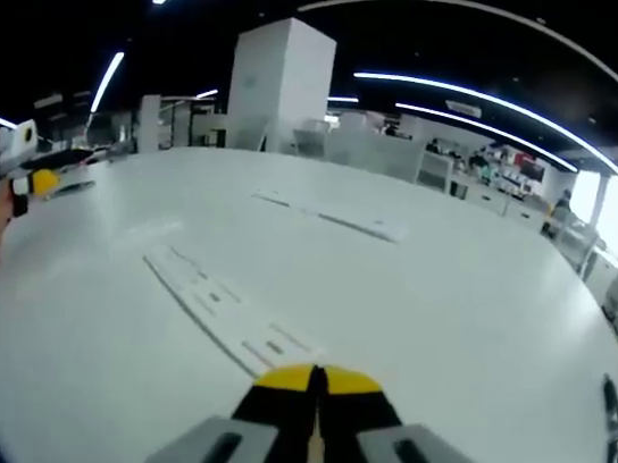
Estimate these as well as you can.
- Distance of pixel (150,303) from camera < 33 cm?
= Yes
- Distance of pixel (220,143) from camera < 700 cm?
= Yes
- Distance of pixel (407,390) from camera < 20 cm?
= Yes
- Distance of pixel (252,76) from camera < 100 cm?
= No
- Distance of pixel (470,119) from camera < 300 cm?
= No
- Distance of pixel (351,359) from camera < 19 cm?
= Yes
